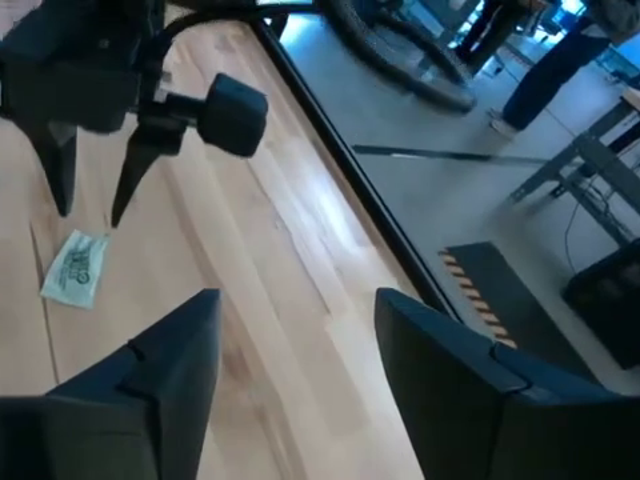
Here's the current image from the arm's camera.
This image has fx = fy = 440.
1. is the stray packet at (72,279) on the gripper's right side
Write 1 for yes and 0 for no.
0
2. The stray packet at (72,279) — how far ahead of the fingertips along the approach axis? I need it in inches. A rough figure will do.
7 inches
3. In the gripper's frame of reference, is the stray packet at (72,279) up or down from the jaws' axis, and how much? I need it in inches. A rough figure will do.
3 inches down
